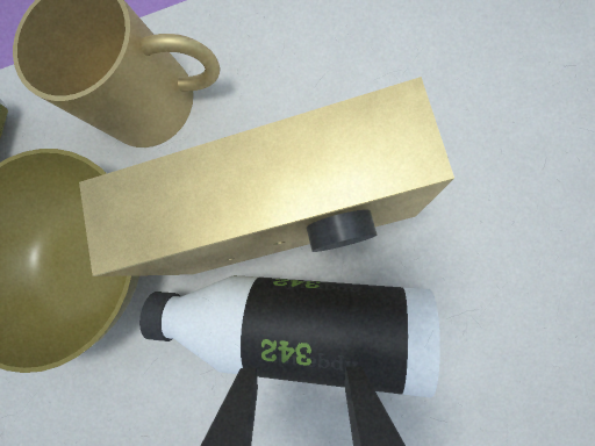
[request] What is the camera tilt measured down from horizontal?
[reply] approximately 78°
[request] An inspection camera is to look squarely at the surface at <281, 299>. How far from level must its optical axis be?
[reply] approximately 49°
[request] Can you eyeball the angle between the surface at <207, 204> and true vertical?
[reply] approximately 90°
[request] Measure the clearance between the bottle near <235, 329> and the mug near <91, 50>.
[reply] approximately 11.2 cm
